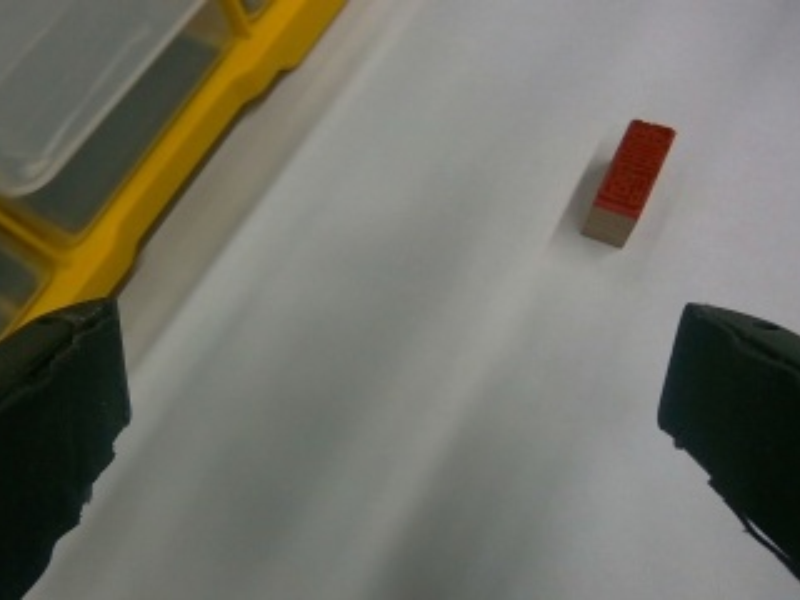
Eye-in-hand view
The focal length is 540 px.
the small red embossed block near (641, 151) tip-to-tip length ... 4.1 cm
width across the small red embossed block near (641, 151) ... 1.4 cm
sensor-to-small red embossed block near (641, 151) distance ... 17.7 cm
